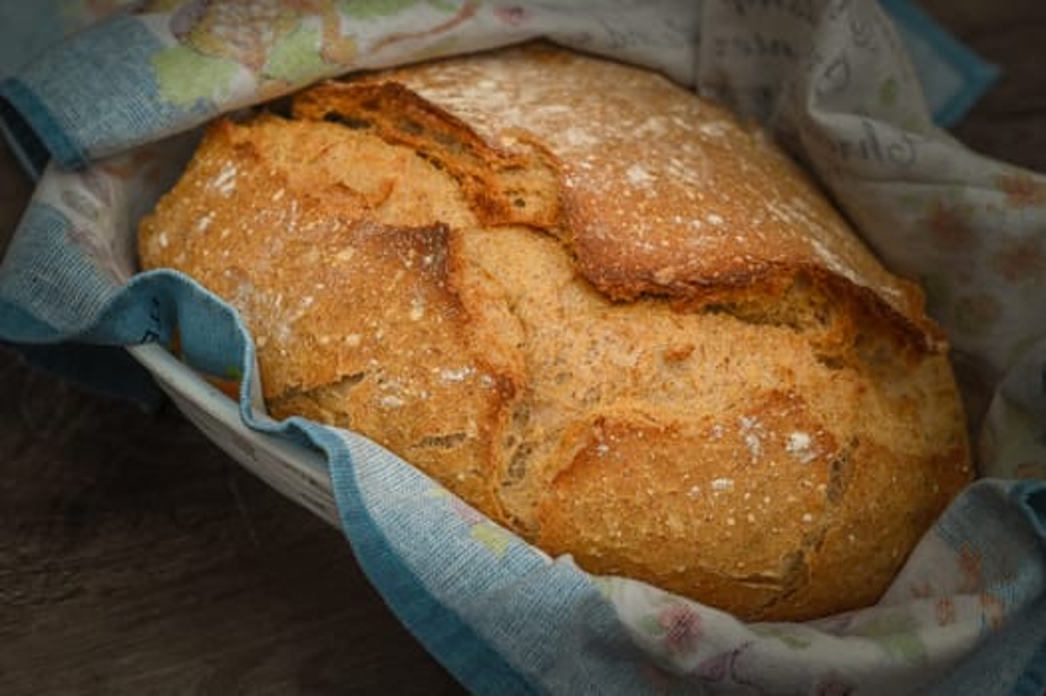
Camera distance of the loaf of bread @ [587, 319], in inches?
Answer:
It's roughly 23.3 inches from the lens.
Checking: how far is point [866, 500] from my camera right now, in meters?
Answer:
About 0.598 meters.
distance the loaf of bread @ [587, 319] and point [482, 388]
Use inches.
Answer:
They're about 1.5 inches apart.
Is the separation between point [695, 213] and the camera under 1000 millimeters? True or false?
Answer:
true
